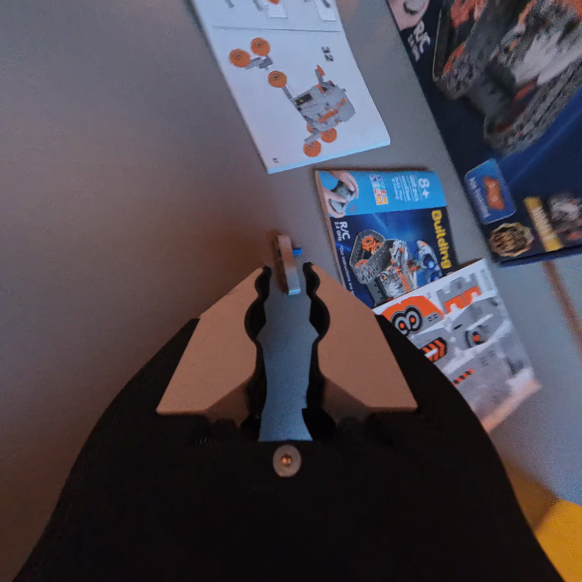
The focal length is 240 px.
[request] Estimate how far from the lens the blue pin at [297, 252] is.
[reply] 16.1 centimetres
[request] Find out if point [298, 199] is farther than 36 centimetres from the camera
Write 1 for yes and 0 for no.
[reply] 0
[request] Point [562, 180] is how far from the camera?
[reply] 18.2 centimetres
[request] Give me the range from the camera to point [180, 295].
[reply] 13.6 centimetres
